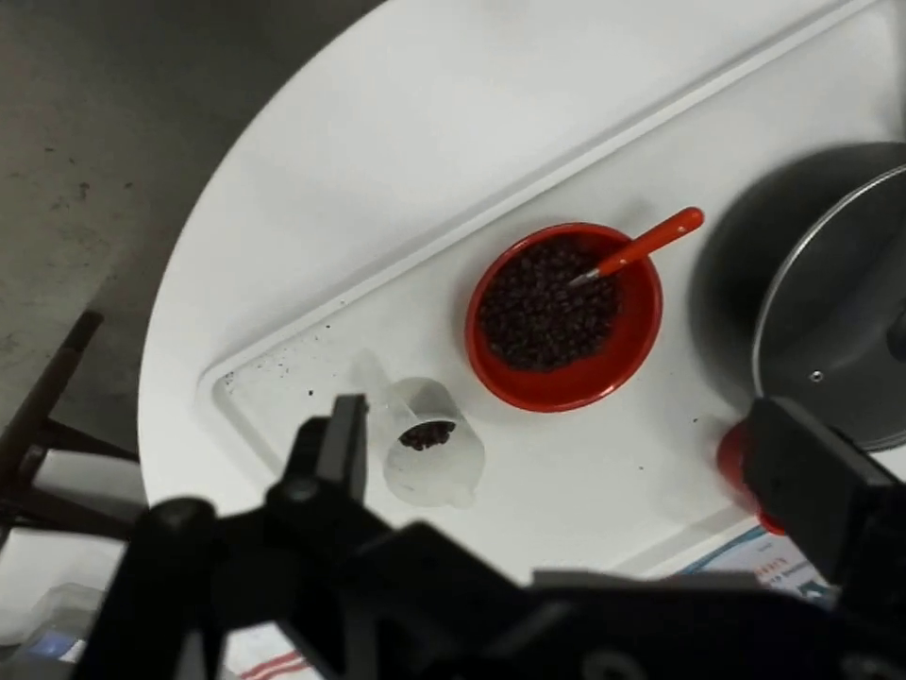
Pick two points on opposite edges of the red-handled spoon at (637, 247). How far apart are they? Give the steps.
Actual span ≈ 11.7 cm
Endpoints: (572, 284), (702, 212)
Span in pixels = √((702 − 572)² + (284 − 212)²) = 149 px
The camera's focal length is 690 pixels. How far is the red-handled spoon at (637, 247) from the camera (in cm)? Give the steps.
Depth = focal length × actual span ÷ span in pixels = 690 × 11.7 ÷ 149 = 54.2 cm
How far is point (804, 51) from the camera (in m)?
0.538
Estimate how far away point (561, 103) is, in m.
0.533
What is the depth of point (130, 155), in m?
1.223
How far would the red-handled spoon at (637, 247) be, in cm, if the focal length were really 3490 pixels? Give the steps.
Depth = focal length × actual span ÷ span in pixels = 3490 × 11.7 ÷ 149 = 274.0 cm
